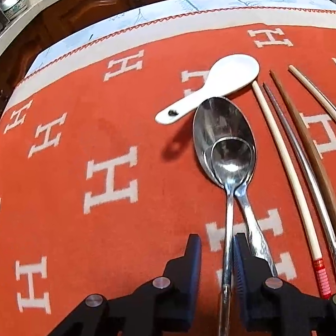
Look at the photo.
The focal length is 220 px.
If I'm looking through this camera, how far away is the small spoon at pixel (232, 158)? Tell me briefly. 13.5cm or so.
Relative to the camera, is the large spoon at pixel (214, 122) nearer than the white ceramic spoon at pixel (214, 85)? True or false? True
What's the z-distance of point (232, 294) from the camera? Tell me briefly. Depth: 10.6cm.
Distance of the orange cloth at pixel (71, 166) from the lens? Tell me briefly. It's roughly 18.3cm from the lens.
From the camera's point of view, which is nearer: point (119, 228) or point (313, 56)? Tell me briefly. point (119, 228)
